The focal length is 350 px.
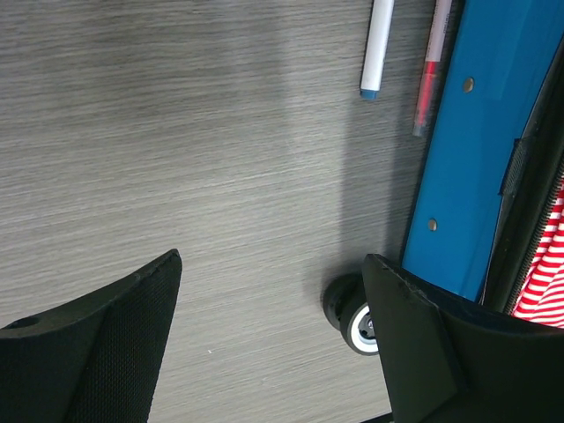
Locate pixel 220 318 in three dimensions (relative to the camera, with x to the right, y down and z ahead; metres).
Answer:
(-0.053, 0.090, 0.297)

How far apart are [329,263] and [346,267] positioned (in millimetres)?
19

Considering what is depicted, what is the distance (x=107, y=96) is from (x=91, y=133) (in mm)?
26

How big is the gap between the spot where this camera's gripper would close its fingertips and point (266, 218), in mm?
120

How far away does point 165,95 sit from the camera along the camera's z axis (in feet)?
0.704

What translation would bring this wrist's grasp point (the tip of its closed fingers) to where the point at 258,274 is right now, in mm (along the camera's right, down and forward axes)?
(-17, 33, 139)

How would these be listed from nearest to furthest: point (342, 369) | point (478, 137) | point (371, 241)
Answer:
1. point (478, 137)
2. point (371, 241)
3. point (342, 369)

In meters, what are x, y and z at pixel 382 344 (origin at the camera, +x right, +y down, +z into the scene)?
(0.035, 0.046, 0.122)

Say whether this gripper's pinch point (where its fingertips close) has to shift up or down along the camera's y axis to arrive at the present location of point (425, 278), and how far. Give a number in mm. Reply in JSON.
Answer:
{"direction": "down", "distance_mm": 34}

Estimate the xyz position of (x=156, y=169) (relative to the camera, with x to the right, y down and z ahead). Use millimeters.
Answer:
(-85, -29, 232)

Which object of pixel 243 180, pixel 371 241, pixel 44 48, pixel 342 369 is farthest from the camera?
pixel 342 369

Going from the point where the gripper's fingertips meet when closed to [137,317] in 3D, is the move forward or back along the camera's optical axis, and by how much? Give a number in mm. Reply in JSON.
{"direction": "back", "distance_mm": 50}

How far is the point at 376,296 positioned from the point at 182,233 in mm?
169

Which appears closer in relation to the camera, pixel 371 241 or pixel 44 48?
pixel 44 48

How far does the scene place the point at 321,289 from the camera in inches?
12.29

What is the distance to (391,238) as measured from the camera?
30.9 cm

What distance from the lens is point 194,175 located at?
0.788 feet

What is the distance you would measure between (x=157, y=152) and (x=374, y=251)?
199 mm

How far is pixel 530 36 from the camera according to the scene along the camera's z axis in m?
0.176

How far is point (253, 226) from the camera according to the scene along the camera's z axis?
0.881 feet

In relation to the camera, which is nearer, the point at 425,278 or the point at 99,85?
the point at 99,85

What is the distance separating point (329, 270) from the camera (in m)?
0.305

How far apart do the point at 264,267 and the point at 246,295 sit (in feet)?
0.101

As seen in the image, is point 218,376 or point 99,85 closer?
point 99,85

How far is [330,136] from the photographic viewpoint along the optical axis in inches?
9.99

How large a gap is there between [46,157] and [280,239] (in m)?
0.169

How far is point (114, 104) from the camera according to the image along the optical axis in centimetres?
20.9
